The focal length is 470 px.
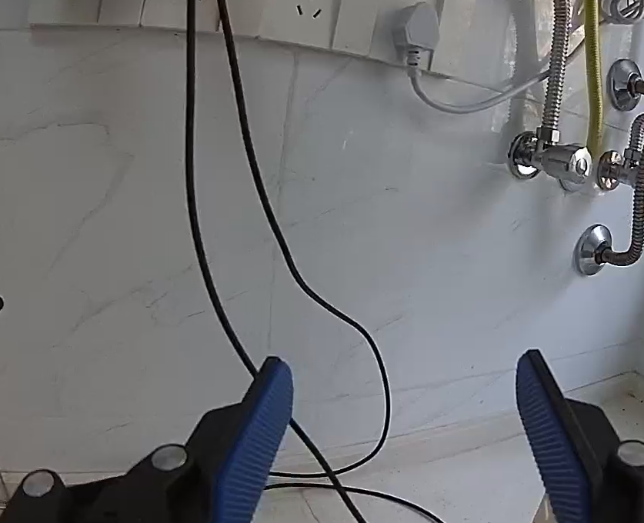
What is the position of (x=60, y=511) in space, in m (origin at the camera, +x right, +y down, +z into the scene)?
(-0.048, 0.043, 0.065)

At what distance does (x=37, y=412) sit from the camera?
33.9 centimetres

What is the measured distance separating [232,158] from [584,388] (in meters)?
0.577

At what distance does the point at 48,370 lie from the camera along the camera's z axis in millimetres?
335

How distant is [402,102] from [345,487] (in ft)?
1.218

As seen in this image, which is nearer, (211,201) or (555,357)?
(211,201)

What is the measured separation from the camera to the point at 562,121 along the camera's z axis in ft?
1.407

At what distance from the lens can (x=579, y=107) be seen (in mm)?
427

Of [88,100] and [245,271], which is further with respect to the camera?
[245,271]

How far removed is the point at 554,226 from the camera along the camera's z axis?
472mm

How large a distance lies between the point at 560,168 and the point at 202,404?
376 mm

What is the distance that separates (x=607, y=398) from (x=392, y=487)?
406 mm

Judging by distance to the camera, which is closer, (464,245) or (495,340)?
(464,245)

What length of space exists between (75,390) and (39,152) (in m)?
0.188

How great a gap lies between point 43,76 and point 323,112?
0.215 metres

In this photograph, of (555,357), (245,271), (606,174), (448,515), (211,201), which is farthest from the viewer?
(555,357)

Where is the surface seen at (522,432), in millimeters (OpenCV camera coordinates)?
(252, 225, 544)

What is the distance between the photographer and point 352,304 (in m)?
0.414

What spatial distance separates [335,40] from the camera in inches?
12.81

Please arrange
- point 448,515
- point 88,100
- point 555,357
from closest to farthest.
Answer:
point 88,100 → point 448,515 → point 555,357

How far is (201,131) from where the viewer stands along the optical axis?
12.80 inches

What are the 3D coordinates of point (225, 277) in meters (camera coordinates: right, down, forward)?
(-0.076, 0.012, 0.367)

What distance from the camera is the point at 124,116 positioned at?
30.2 cm
